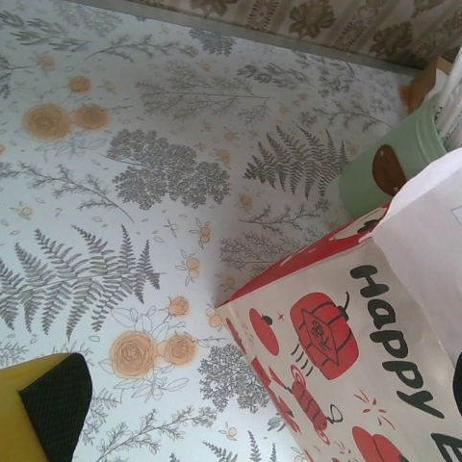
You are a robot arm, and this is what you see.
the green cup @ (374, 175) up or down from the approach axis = down
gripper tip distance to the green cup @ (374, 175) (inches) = 14.0
